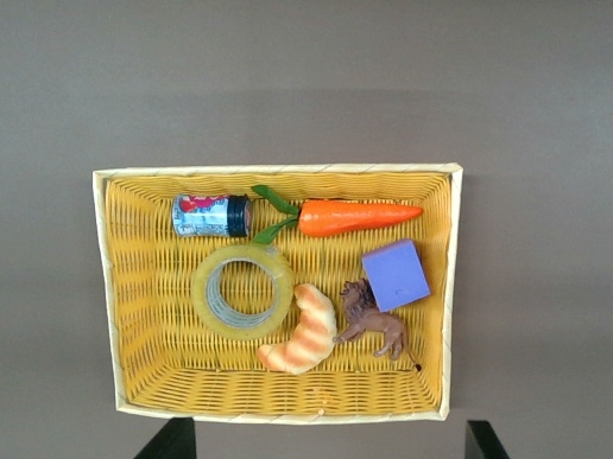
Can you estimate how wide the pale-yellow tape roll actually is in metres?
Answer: 0.111 meters
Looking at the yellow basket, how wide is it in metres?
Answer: 0.381 meters
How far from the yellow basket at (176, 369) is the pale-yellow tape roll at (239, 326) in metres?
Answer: 0.127 meters
